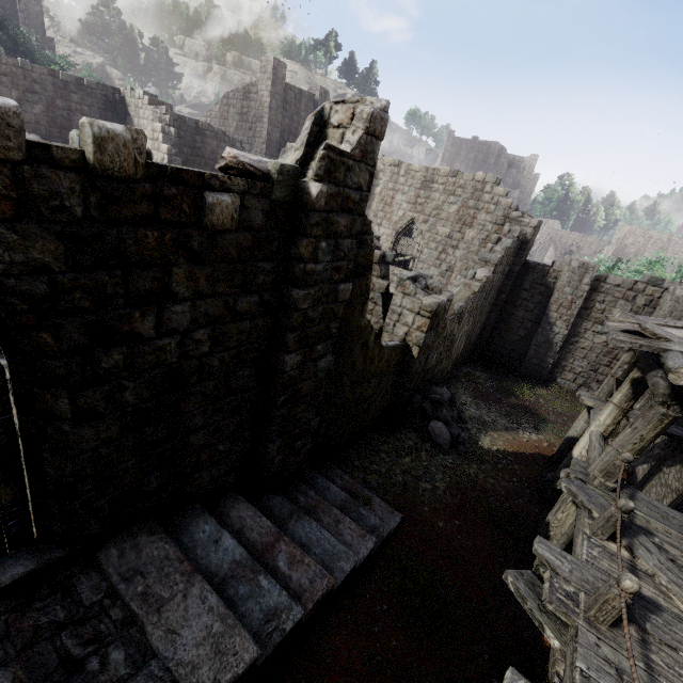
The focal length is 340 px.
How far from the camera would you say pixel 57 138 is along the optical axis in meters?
16.9

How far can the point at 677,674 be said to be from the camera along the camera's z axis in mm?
3768

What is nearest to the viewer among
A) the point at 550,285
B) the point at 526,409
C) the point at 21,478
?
the point at 21,478

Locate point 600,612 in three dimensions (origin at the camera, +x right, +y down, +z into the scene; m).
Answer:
(3.09, 3.23, 4.08)

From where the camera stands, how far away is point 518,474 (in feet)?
34.1

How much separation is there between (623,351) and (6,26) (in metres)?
42.4

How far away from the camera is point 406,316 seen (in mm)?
10117

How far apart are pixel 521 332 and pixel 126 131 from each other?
64.2 feet

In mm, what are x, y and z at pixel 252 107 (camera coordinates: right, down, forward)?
(-6715, -17652, 25734)

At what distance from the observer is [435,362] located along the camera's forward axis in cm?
1356

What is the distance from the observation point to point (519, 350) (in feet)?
61.9

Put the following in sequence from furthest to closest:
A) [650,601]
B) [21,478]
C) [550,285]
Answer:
[550,285] → [650,601] → [21,478]

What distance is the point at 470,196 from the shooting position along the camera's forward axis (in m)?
17.6

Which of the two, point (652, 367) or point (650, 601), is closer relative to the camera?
point (650, 601)

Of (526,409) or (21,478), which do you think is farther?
(526,409)

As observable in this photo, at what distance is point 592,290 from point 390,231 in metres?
11.0

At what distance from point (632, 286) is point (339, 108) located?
17.5m

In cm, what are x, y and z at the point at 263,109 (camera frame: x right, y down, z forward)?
(-571, -1690, 2486)

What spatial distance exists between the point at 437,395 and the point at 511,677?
925 centimetres

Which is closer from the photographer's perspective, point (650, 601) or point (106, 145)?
point (106, 145)

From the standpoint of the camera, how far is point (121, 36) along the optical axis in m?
70.3

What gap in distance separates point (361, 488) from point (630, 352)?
329 inches

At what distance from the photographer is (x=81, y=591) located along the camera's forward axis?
4031 millimetres
